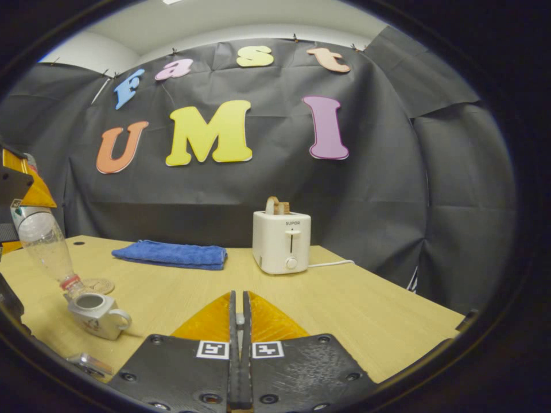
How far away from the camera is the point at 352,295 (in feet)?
1.078

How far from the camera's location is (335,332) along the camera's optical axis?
202 mm

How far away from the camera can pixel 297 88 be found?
27.25 inches

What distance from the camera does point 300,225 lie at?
0.452 meters

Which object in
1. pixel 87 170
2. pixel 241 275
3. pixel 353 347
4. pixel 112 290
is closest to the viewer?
pixel 353 347

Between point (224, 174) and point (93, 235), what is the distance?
0.818m

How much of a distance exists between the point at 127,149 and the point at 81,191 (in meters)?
0.397

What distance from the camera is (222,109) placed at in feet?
2.247

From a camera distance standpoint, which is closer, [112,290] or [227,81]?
[112,290]

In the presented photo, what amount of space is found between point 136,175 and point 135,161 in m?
0.082

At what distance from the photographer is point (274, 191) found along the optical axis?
0.692 metres

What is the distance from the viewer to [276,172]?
0.684 meters

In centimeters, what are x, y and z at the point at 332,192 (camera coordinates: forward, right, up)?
(70.9, 22.2, 6.4)

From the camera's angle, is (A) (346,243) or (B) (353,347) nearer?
(B) (353,347)

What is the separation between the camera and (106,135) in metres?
0.641

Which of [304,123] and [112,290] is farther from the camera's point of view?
[304,123]

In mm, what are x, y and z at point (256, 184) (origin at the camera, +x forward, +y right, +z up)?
(685, -65, 93)

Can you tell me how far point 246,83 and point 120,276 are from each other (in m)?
0.966

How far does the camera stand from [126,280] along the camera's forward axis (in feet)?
0.974

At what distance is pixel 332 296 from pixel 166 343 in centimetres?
35.1

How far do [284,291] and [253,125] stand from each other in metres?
0.658

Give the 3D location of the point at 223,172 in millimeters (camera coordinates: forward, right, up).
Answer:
(687, -191, 148)

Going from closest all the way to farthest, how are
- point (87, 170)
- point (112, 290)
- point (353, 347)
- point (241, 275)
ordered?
point (353, 347) → point (112, 290) → point (241, 275) → point (87, 170)
